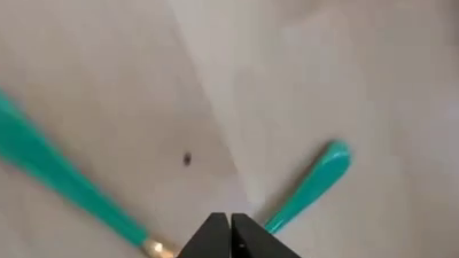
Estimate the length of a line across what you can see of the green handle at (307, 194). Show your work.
Real span ≈ 5.7 cm
Opposite edges: (280, 229), (347, 145)
Span in pixels = √((347 - 280)² + (229 - 145)²) = 107 px
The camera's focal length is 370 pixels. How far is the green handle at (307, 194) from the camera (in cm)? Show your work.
Depth = focal length × real span / span in pixels = 370 × 5.7 / 107 = 19.7 cm
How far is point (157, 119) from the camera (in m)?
0.172
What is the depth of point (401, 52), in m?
0.198
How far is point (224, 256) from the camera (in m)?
0.076
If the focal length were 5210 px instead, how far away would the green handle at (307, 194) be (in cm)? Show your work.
Depth = focal length × real span / span in pixels = 5210 × 5.7 / 107 = 277.5 cm
